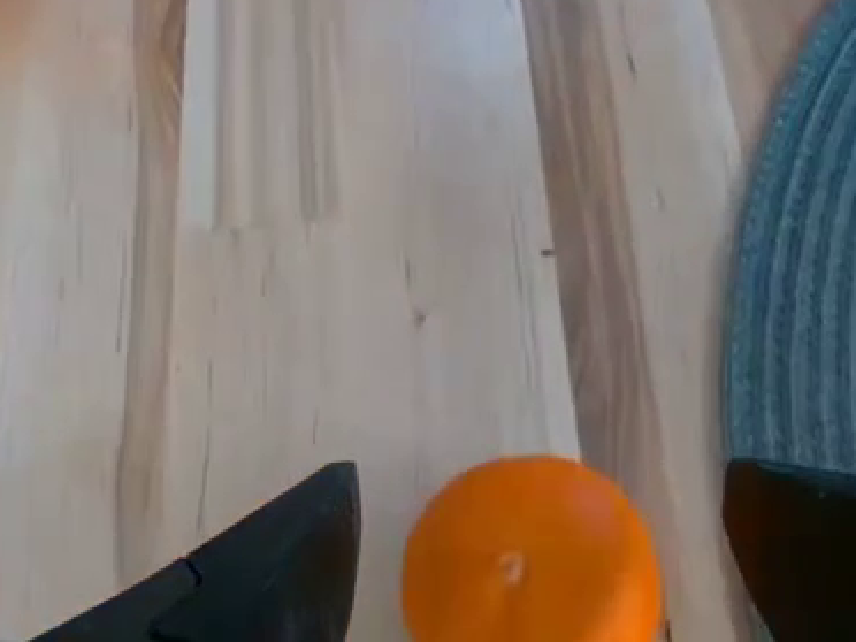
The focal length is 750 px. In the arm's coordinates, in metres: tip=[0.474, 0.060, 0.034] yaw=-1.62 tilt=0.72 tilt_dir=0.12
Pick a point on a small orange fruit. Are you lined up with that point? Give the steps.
Small orange fruit: pixel (530, 587)
Where the gripper would land if lowered straight down: (554, 501)
Gap right in the picture ≈ -0.003 m
Gap up in the picture ≈ -0.013 m
Picture right, in the arm's axes = (cos(yaw), sin(yaw)) = (cos(-1.62), sin(-1.62)) = (-0.049, -0.999)
Picture up, in the arm's axes = (-sin(yaw), cos(yaw)) = (0.999, -0.049)
Move = gap right × picture right + gap up × picture up = -0.003 × (-0.049, -0.999) + (-0.013) × (0.999, -0.049) = (-0.013, 0.004) m
Goal = tip + move = (0.474, 0.060) + (-0.013, 0.004) = (0.461, 0.064) m
Distance to move = √((-0.013)² + 0.004²) = 0.014 m
Lined up (within 0.02 m)? 0.014 < 0.02, so yes
